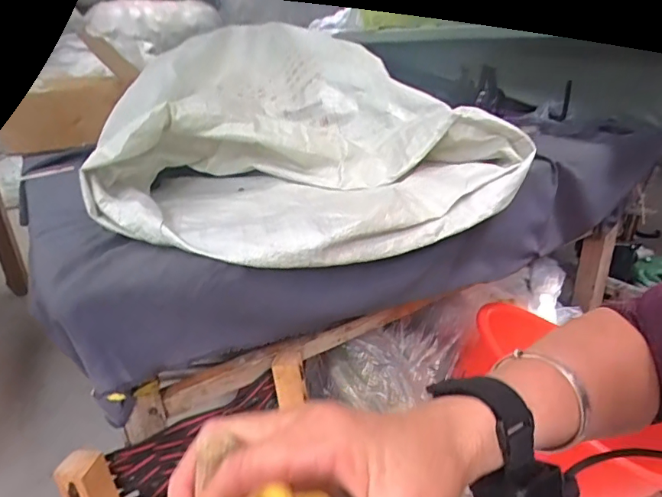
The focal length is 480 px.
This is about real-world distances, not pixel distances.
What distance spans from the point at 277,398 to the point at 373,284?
179mm

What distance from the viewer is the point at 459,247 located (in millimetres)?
605

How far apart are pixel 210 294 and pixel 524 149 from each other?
1.412 feet

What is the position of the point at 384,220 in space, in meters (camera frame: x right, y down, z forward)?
(0.058, -0.030, 0.515)

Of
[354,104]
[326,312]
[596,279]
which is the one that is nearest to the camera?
[326,312]

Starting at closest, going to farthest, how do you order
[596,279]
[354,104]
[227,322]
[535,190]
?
[227,322], [535,190], [354,104], [596,279]

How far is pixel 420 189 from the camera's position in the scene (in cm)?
58.0

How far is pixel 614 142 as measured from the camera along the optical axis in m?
0.813

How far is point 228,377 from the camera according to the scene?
1.807 feet

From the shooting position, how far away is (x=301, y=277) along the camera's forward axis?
496 millimetres

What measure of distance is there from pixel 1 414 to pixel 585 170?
3.781 ft

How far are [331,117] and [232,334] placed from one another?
15.92 inches

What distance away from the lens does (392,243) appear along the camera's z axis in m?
0.526

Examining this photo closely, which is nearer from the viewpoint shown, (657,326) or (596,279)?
(657,326)

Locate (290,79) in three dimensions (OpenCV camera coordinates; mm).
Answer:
(-68, -283, 793)

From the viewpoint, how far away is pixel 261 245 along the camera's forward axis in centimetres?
47.3

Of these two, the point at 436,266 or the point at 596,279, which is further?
the point at 596,279

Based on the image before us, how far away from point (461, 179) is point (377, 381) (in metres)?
0.278

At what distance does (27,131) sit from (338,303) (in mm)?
794

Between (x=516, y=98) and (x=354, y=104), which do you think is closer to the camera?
(x=354, y=104)

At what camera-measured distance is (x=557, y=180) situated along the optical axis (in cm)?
71.7

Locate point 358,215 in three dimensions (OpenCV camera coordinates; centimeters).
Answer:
(3.1, -3.7, 52.3)

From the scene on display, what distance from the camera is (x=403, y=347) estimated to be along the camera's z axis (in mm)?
754
